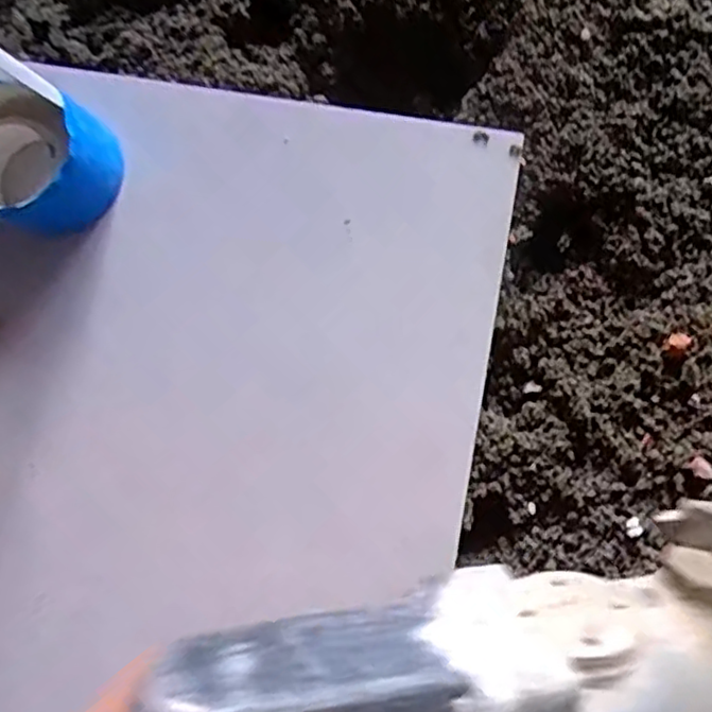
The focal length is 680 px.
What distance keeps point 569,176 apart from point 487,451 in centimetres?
16.5

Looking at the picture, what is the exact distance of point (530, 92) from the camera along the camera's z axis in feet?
1.236

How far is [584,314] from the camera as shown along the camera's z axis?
1.251ft

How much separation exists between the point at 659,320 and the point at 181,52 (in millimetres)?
323

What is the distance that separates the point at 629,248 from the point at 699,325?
0.059 metres

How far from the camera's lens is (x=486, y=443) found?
0.378 metres

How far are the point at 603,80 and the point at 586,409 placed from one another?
195mm

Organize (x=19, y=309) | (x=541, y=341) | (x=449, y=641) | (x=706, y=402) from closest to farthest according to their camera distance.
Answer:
(x=449, y=641)
(x=706, y=402)
(x=541, y=341)
(x=19, y=309)

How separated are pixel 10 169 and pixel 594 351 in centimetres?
35.1

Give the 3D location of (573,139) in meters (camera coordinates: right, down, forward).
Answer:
(0.127, -0.126, 0.371)

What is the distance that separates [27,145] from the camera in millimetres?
429

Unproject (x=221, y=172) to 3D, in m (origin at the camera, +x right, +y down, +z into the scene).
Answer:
(-0.072, -0.107, 0.413)

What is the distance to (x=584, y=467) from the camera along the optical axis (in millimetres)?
366

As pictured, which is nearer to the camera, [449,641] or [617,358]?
[449,641]

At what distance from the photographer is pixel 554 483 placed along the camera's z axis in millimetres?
372

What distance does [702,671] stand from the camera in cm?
18.9

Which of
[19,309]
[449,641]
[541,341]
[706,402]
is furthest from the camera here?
[19,309]

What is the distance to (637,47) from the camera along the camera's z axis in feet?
1.209

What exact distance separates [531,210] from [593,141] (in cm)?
5.5

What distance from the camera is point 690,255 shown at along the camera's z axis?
357 millimetres

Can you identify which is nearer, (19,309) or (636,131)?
(636,131)

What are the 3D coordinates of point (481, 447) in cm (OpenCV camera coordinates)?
(7.3, 5.1, 37.8)

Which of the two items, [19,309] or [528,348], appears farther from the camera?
[19,309]
